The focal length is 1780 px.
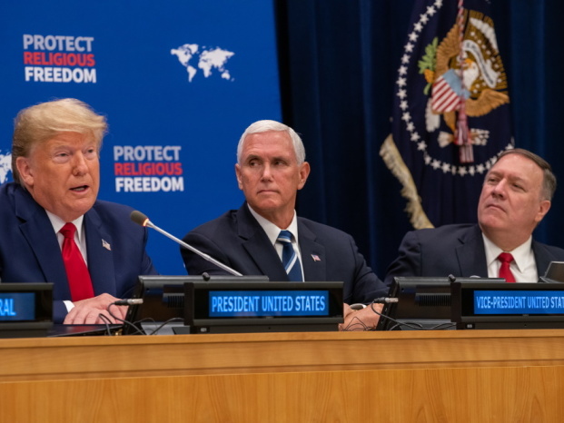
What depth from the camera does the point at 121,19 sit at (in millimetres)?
8286

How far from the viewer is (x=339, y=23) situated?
31.5 ft

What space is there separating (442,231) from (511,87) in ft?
7.73

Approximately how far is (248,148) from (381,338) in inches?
132

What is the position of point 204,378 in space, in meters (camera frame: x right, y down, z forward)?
(-0.16, 0.36, 3.78)

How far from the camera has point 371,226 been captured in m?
9.56

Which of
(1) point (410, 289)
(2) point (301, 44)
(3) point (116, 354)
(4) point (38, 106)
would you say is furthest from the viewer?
(2) point (301, 44)

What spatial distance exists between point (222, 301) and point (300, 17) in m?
5.35

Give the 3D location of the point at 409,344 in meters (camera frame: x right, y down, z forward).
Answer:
(0.30, 0.31, 4.16)

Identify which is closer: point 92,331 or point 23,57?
point 92,331

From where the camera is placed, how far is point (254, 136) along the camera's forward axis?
24.2 feet

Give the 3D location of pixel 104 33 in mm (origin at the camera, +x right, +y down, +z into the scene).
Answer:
(-817, -823, 8192)

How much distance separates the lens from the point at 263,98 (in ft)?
28.8

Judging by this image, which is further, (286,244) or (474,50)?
(474,50)

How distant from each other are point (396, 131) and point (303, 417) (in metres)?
5.80

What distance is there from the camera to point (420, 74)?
968cm

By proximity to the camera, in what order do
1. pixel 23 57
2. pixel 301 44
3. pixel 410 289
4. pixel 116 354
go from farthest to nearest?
pixel 301 44 > pixel 23 57 > pixel 410 289 > pixel 116 354

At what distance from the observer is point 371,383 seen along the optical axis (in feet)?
13.3

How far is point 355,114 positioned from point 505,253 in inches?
82.9

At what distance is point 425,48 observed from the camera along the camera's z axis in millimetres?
9699

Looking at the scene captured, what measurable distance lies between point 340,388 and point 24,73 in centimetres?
421

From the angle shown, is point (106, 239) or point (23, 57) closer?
point (106, 239)

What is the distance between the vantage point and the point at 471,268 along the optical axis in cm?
766
